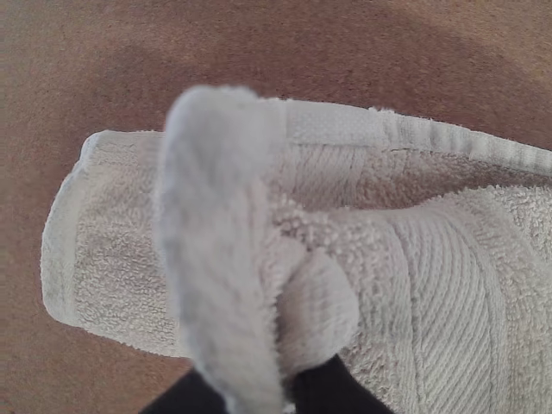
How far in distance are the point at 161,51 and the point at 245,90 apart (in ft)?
0.177

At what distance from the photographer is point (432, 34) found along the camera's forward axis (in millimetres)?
192

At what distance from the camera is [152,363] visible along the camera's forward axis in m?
0.210

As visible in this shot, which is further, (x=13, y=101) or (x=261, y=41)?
(x=13, y=101)

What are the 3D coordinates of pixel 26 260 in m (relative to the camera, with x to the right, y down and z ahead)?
(-0.146, 0.024, 0.233)

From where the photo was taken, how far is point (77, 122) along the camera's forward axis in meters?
0.232

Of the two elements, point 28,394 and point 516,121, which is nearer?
point 516,121

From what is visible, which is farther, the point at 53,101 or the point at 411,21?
the point at 53,101

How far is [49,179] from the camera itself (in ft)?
0.765

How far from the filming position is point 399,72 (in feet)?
0.639

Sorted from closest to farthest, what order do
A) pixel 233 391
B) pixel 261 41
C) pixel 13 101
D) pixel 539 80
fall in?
1. pixel 233 391
2. pixel 539 80
3. pixel 261 41
4. pixel 13 101

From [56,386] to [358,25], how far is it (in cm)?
24.8

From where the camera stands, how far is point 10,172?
24.2cm

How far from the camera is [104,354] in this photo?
0.217 m

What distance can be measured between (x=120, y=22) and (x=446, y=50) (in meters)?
0.174

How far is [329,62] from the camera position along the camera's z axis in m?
0.202

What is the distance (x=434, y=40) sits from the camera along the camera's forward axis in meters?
0.192

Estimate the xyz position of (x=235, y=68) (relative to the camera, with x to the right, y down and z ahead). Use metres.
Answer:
(-0.022, -0.070, 0.212)

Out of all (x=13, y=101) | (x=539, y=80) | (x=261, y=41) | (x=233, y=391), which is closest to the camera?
(x=233, y=391)

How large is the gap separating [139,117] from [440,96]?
14.3 centimetres

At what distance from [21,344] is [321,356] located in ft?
0.767

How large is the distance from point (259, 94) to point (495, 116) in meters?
0.107

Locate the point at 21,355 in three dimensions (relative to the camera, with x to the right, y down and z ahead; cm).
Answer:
(-15.7, 8.3, 23.1)
